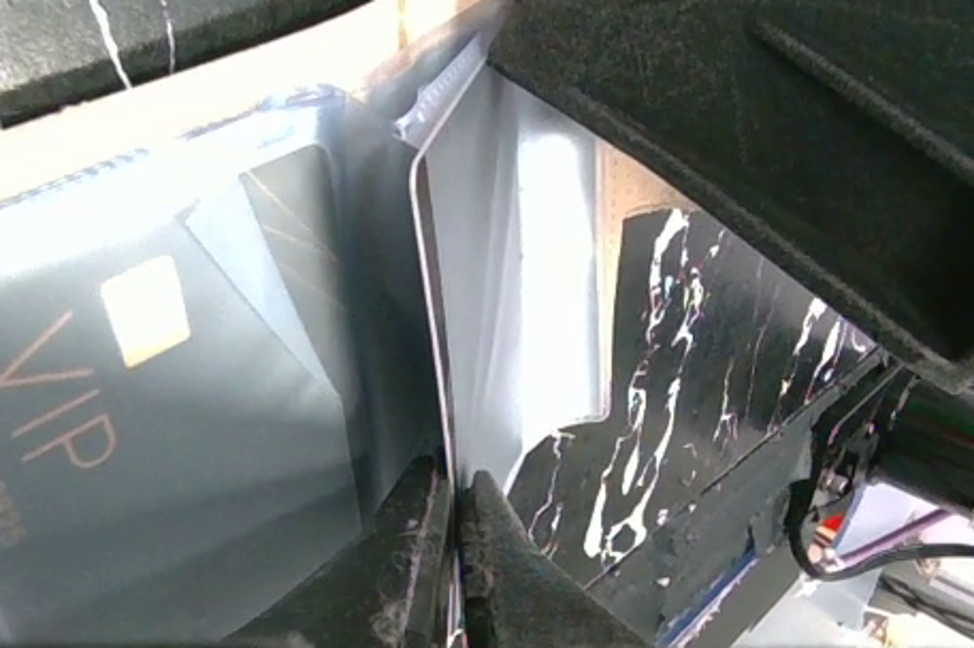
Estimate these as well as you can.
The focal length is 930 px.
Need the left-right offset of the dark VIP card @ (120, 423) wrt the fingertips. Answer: Estimate: 41 mm left.
